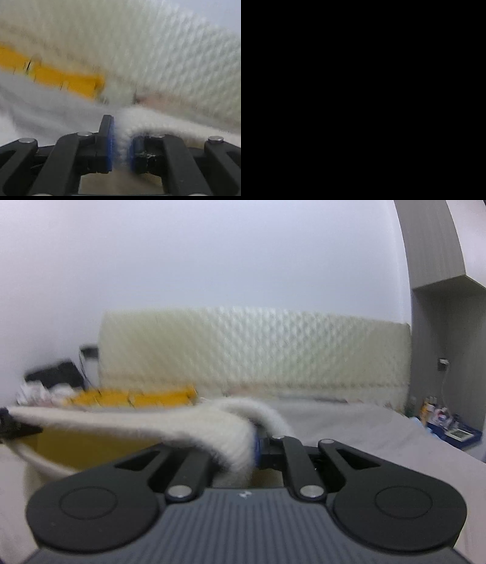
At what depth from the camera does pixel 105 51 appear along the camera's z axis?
1.150 metres

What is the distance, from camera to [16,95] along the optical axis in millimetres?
791

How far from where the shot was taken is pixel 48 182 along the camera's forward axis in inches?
2.87

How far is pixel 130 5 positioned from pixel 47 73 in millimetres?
460

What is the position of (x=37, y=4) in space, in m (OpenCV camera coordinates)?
(-0.378, -0.417, 1.119)

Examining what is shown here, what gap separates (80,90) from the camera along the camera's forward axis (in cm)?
106.1

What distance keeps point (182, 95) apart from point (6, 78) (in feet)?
2.434

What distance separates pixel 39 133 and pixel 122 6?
66.1 centimetres

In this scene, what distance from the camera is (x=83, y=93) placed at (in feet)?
3.482

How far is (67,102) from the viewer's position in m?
0.858

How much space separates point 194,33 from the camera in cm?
112.7

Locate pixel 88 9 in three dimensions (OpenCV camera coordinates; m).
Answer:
(-0.141, -0.381, 1.116)

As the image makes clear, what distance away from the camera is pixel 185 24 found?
112.0 cm

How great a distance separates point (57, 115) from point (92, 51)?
42.0cm

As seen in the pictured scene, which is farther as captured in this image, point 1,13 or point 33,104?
point 1,13

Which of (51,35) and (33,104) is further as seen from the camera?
(51,35)

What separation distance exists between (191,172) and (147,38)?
1097mm

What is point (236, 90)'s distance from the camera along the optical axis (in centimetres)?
117.0

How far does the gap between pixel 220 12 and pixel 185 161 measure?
48.02 inches

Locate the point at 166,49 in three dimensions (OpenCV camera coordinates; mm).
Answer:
(202, -211, 1142)
